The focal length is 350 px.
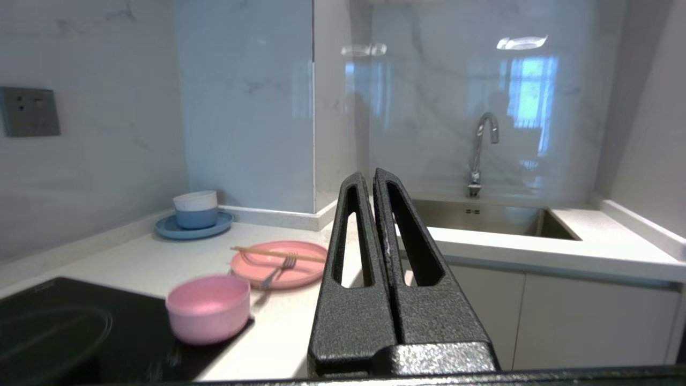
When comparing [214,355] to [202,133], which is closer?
[214,355]

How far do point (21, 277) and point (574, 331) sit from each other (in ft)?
4.092

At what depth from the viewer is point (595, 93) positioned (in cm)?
119.4

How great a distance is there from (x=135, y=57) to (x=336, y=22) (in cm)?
53.8

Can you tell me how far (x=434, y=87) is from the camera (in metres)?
1.368

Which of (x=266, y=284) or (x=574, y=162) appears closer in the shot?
(x=266, y=284)

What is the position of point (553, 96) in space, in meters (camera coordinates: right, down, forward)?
(0.777, -0.383, 1.239)

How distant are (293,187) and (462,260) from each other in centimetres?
50.0

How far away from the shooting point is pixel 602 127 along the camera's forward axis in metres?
1.215

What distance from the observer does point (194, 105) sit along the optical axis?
1020 millimetres

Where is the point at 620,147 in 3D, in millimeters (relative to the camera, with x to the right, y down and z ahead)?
(941, -183, 1138)

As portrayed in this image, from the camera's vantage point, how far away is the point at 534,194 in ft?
4.426

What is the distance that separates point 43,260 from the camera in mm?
713

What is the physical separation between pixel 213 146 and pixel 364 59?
25.34 inches

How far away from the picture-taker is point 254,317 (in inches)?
21.17

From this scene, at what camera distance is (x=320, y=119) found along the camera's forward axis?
37.18 inches

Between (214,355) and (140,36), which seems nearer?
(214,355)

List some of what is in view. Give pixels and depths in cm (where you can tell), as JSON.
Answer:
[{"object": "pink bowl", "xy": [209, 307]}, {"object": "black cooktop", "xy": [65, 327], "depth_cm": 51.6}]
